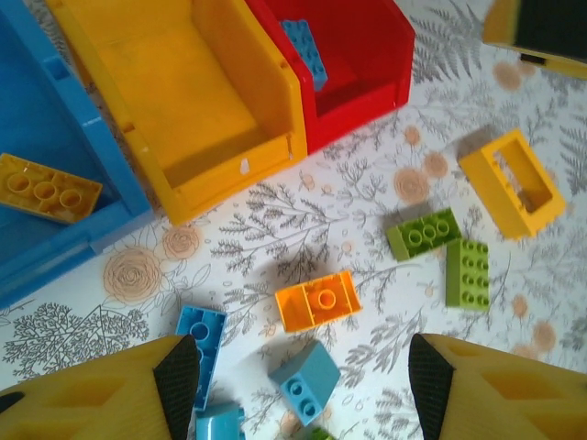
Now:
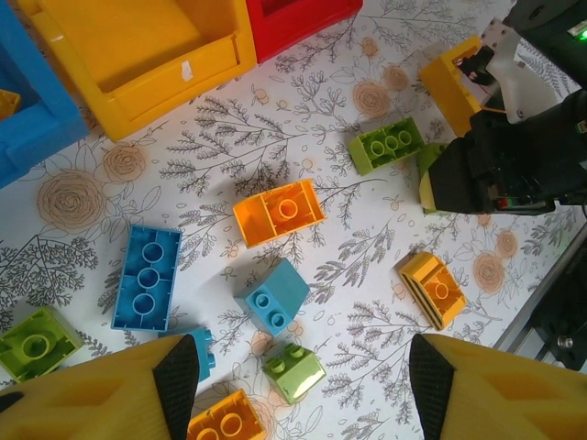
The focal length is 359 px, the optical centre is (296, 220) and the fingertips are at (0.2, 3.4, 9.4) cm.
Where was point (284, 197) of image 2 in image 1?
[324, 287]
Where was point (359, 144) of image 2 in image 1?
[398, 233]
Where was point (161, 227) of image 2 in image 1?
[208, 305]
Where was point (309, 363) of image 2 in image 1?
out of view
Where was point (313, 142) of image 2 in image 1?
[353, 226]
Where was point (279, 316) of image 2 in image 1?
[310, 405]
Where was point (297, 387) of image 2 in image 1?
out of view
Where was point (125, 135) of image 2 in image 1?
[184, 219]
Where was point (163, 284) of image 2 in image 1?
[206, 362]
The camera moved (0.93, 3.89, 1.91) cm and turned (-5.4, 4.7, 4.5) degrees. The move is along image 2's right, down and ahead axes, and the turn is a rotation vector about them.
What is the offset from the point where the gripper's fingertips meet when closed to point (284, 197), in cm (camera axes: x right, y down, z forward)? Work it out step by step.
Match in image 1: (324, 287)
Lens distortion: small
Without the rotation = (324, 287) rotated by (5.4, -4.7, -4.5) degrees = (298, 251)
Parallax in y = 251 - 197 = 54 px
Pixels from centre = 251 - 220 = 31 px
Depth = (focal length × move down - pixels from centre × move ahead) / parallax = (359 × 3.89 - 31 × 1.91) / 54 = (1396.51 - 59.21) / 54 = 1337.3 / 54 = 24.8 cm
Right of the camera = (x - centre x) × depth / focal length = (284 - 296) × 24.8 / 359 = -0.8 cm
Down from the camera = (y - centre y) × depth / focal length = (197 - 220) × 24.8 / 359 = -1.6 cm
From the fingertips = (right, down, depth) - fingertips = (-0.8, -1.6, 24.8) - (0.2, 3.4, 9.4) = (-1.0, -5.0, 15.4) cm
Between the fingers? no
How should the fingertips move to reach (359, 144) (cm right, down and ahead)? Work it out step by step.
Match in image 1: (398, 233)
Lens distortion: small
Without the rotation = (398, 233) rotated by (5.4, -4.7, -4.5) degrees = (366, 192)
Parallax in y = 192 - 144 = 48 px
Pixels from centre = 192 - 220 = -28 px
Depth = (focal length × move down - pixels from centre × move ahead) / parallax = (359 × 3.89 - (-28) × 1.91) / 48 = (1396.51 - (-53.48)) / 48 = 1449.99 / 48 = 30.2 cm
Right of the camera = (x - centre x) × depth / focal length = (359 - 296) × 30.2 / 359 = 5.3 cm
Down from the camera = (y - centre y) × depth / focal length = (144 - 220) × 30.2 / 359 = -6.4 cm
From the fingertips = (right, down, depth) - fingertips = (5.3, -6.4, 30.2) - (0.2, 3.4, 9.4) = (5.1, -9.8, 20.8) cm
Between the fingers? no
